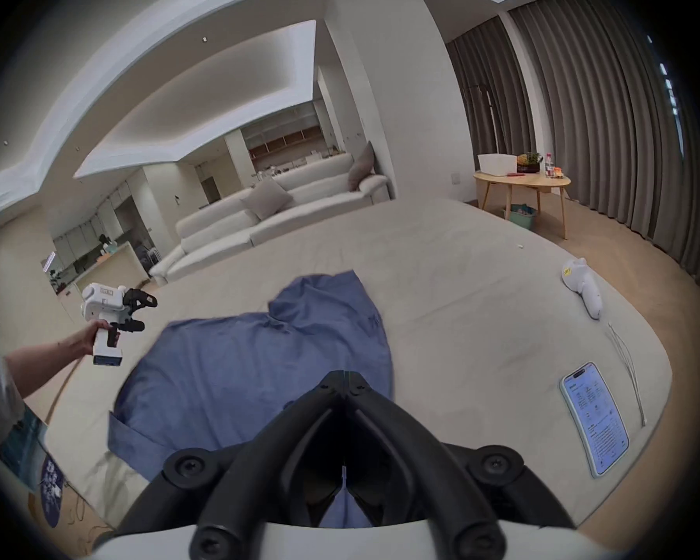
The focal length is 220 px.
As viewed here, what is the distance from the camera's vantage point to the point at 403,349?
12.14 inches

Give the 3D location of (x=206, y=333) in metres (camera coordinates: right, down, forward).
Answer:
(-0.343, 0.127, 0.449)

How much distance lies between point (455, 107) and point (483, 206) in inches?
36.70

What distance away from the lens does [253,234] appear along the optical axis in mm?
1890

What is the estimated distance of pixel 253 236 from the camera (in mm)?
1895

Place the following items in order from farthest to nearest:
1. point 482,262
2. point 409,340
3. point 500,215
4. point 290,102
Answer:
1. point 290,102
2. point 500,215
3. point 482,262
4. point 409,340

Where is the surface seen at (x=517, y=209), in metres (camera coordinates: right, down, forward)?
(1.315, -0.550, 1.366)

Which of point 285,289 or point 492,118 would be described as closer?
point 285,289

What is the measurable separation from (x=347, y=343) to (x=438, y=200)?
76.5 centimetres

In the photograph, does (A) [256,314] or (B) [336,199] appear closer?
(A) [256,314]

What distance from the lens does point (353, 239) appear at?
2.321ft

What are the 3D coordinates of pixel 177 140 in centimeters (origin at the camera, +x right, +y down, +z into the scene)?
(-403.8, -332.4, 348.4)

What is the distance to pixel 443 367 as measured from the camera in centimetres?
26.4

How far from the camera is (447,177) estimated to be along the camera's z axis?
1.692m

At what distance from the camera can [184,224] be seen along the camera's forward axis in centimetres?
221.5

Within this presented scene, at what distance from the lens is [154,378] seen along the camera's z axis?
1.121ft

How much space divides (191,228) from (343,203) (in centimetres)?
194.4

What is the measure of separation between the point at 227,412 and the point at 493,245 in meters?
0.621

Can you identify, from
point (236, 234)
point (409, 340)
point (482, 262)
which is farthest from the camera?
point (236, 234)

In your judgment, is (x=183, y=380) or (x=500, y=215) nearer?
(x=183, y=380)

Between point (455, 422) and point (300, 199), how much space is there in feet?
7.731

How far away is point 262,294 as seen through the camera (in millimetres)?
548

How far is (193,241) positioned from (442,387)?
2917 millimetres
